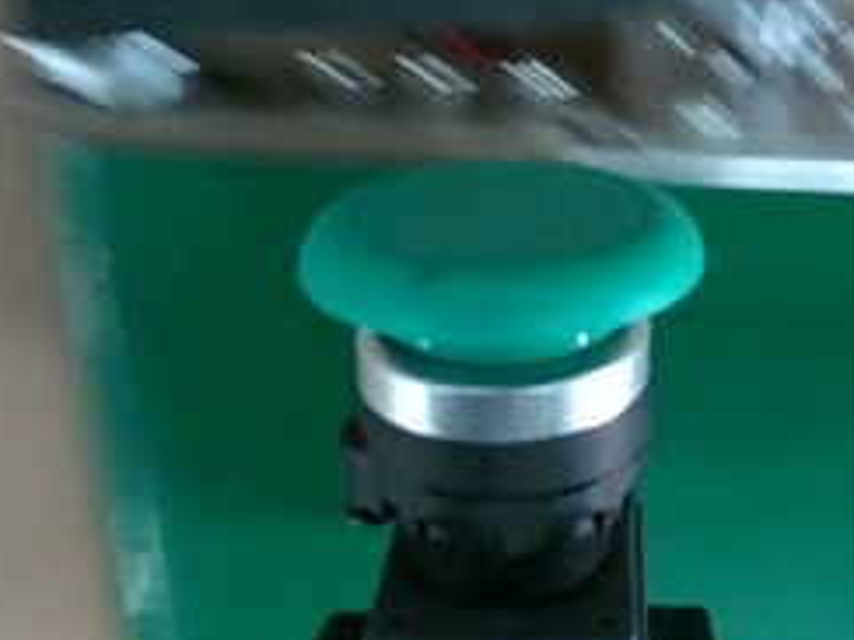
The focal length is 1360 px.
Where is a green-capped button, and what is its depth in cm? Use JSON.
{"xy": [477, 264], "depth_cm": 12.3}
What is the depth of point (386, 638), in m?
0.129
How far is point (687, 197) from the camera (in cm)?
19.7
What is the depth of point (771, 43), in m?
0.218
